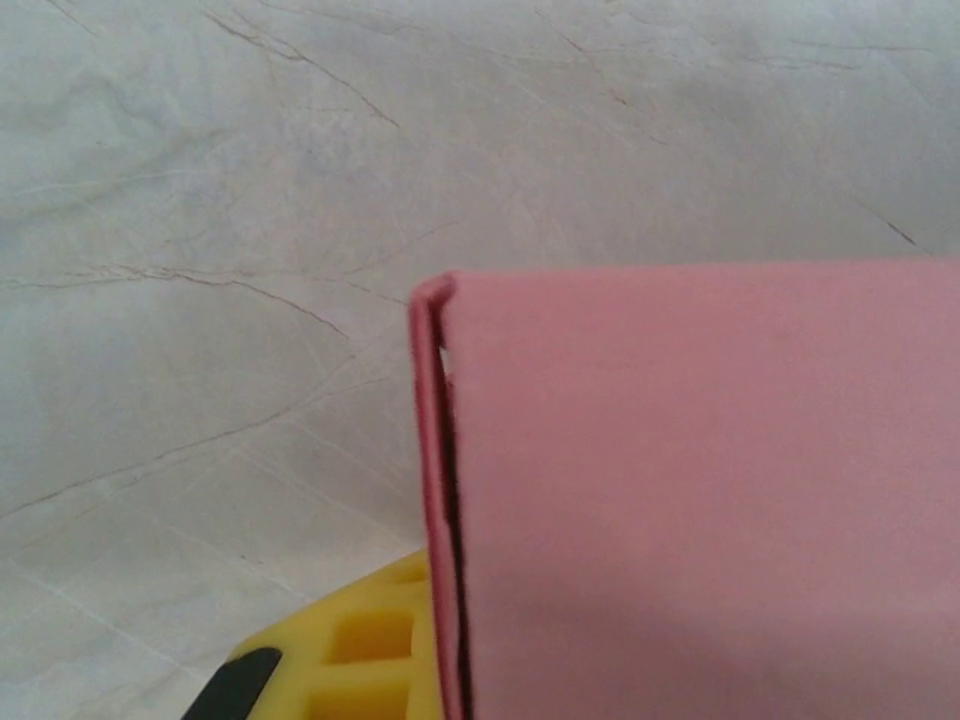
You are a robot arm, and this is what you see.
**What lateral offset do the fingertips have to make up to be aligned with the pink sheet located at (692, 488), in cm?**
Right: 1.6 centimeters.

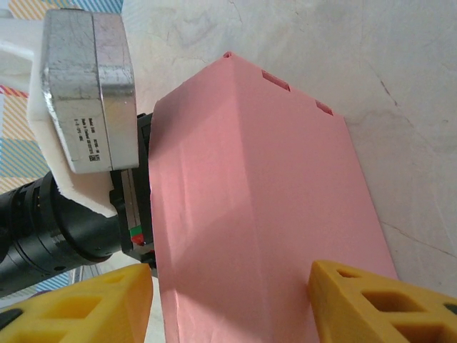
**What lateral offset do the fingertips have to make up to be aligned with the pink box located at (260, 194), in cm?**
Right: 1.0 centimeters.

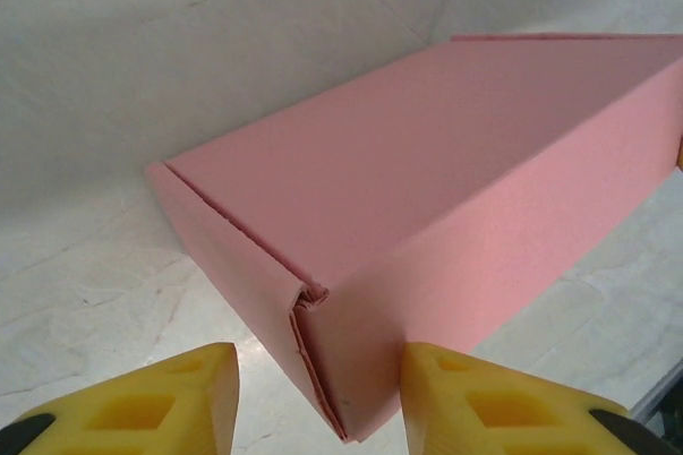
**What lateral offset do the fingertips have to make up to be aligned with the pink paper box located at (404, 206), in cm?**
Right: 1.8 centimeters.

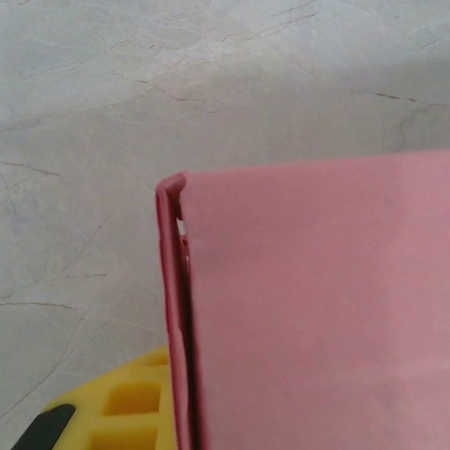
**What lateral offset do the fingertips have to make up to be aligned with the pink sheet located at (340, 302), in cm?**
Right: 1.5 centimeters.

